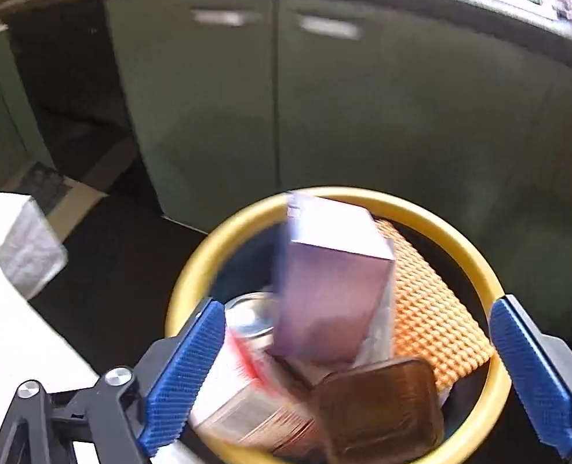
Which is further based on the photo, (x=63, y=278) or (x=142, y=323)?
(x=63, y=278)

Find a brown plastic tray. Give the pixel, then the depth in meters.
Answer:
(377, 414), 0.184 meters

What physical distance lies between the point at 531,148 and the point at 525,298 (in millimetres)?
432

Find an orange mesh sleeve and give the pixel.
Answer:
(431, 313)

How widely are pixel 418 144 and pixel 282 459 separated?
0.487 m

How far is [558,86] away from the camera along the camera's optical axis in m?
0.343

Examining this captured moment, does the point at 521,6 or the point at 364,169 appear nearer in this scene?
the point at 521,6

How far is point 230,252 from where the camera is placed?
0.275m

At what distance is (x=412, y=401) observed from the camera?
18.2 centimetres

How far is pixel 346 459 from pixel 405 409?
47 mm

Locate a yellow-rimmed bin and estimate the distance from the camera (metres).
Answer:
(477, 267), 0.244 metres

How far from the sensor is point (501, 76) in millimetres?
378

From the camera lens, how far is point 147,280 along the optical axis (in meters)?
0.992

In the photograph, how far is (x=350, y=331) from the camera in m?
0.204

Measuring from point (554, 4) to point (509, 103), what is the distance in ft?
0.758

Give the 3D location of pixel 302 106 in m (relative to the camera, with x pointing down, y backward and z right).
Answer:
(-0.207, -0.565, 0.024)

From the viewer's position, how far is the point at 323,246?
181mm

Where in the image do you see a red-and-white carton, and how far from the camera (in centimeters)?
(240,405), 16.8 centimeters

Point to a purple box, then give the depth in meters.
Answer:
(332,284), 0.189 meters

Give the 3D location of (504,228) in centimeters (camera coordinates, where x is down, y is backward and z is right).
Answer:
(-0.1, -56.9, 39.8)

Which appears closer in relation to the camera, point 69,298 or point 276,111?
point 276,111

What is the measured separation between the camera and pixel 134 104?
74.2cm
